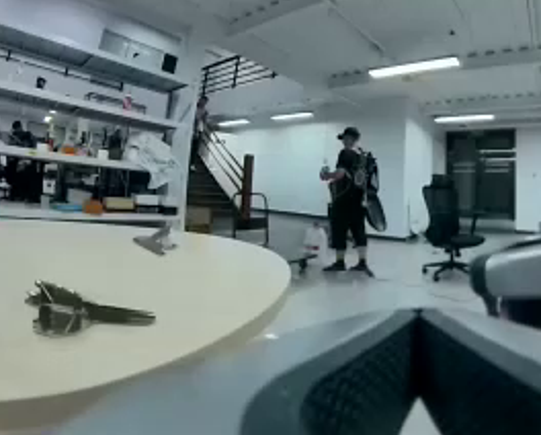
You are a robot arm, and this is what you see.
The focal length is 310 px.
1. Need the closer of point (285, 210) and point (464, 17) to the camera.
point (464, 17)
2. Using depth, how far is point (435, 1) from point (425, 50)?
3.7 ft
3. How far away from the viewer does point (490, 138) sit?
14.0 ft
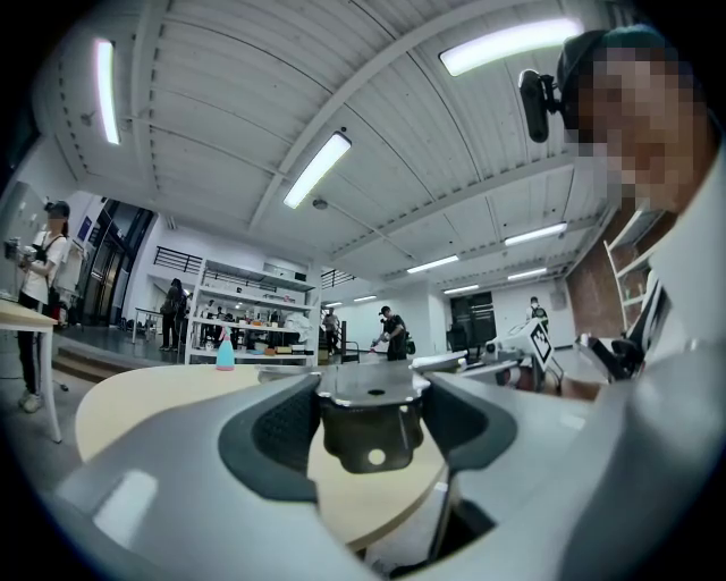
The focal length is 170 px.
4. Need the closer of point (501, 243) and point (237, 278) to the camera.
point (237, 278)
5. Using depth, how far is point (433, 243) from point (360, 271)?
6.6 ft
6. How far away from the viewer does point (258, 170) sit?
5.3 ft
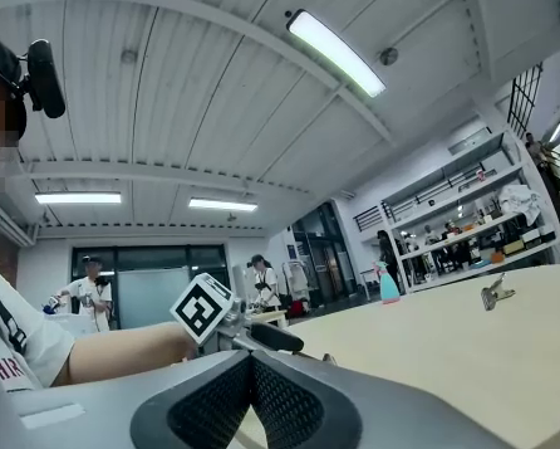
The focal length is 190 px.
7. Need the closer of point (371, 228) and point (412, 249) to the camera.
point (412, 249)
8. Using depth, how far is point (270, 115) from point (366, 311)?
6.9 ft
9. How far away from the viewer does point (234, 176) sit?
9.3 ft
